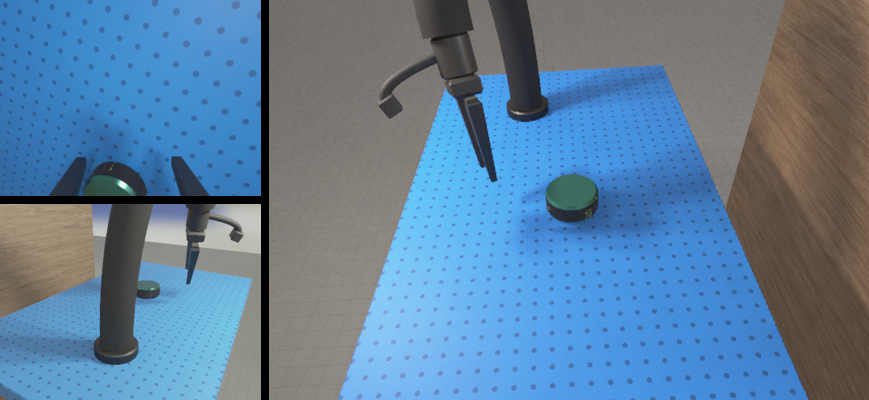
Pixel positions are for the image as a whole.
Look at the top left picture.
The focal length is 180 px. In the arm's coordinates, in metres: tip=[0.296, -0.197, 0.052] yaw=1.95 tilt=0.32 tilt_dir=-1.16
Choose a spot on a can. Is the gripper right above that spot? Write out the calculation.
Can: at (114, 181)
Spot straight below the gripper: (150, 116)
Gap right in the picture ~ -0.035 m
Gap up in the picture ~ -0.077 m
Picture right, in the arm's axes = (cos(yaw), sin(yaw)) = (cos(1.95), sin(1.95)) = (-0.370, 0.929)
Picture up, in the arm's axes = (-sin(yaw), cos(yaw)) = (-0.929, -0.370)
Move = gap right * picture right + gap up * picture up = -0.035 * (-0.370, 0.929) + (-0.077) * (-0.929, -0.370) = (0.084, -0.004) m
Target = tip + move = (0.296, -0.197) + (0.084, -0.004) = (0.380, -0.201) m
Distance to move = sqrt(0.084**2 + (-0.004)**2) = 0.084 m
Lined up (within 0.02 m)? 0.084 >= 0.02, so no
